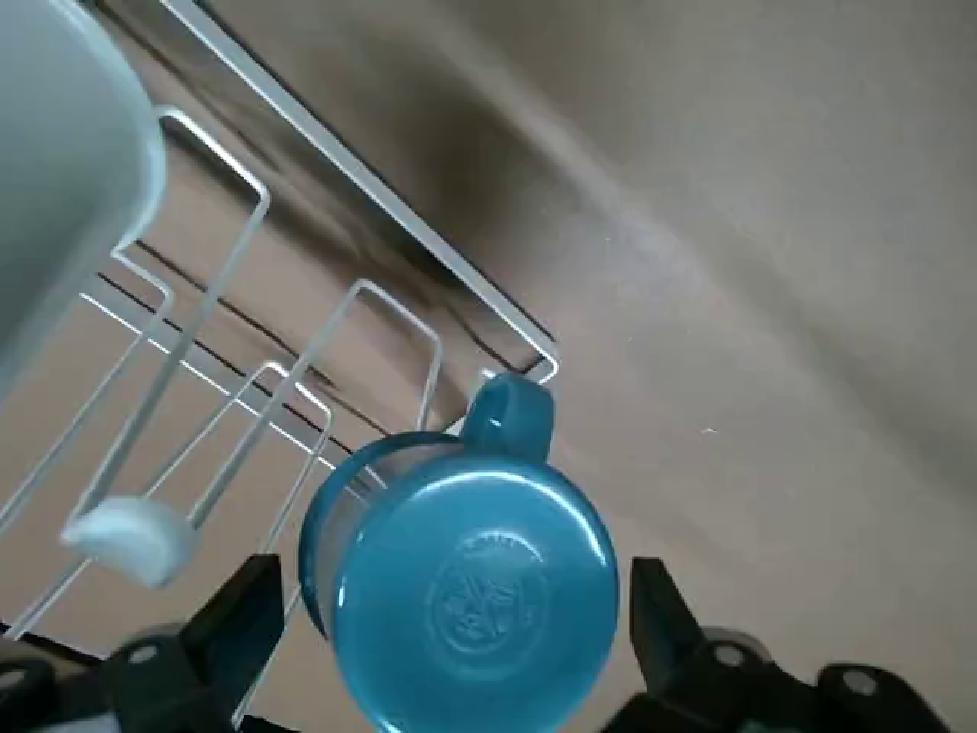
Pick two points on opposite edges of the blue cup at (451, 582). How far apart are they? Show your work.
Actual span ≈ 6.3 cm
Edges: (324, 634), (601, 521)
Span in pixels = √((601 − 324)² + (634 − 521)²) = 299 px
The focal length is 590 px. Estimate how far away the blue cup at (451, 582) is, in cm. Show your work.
Depth = focal length × actual span / span in pixels = 590 × 6.3 / 299 = 12.4 cm
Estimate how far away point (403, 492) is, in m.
0.122
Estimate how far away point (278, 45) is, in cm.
20.1
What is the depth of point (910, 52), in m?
0.190
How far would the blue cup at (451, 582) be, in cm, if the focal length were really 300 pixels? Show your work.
Depth = focal length × actual span / span in pixels = 300 × 6.3 / 299 = 6.3 cm
